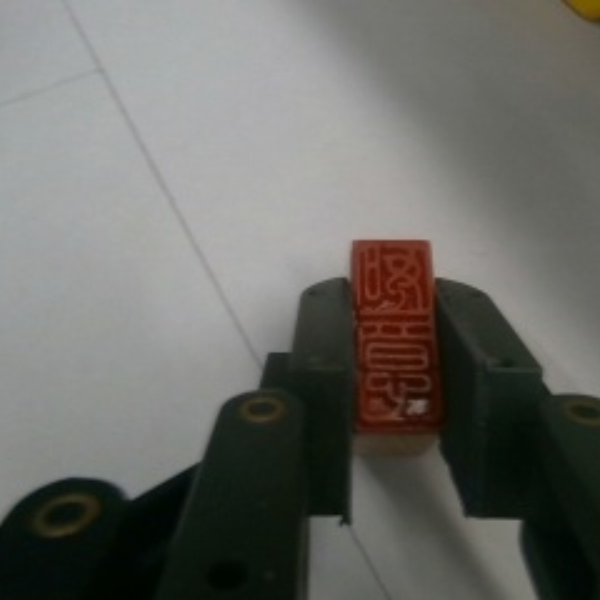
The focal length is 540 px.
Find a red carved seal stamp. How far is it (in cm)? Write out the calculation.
Pixel: (391, 348)
Edge pixels: (392, 242), (399, 437)
Apparent size = √((399 − 392)² + (437 − 242)²) = 195 px
Physical size ≈ 3.4 cm
Depth = focal length × physical size ÷ apparent size = 540 × 3.4 ÷ 195 = 9.4 cm
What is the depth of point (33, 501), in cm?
6.0
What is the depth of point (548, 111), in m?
0.15
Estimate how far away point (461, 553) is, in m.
0.10
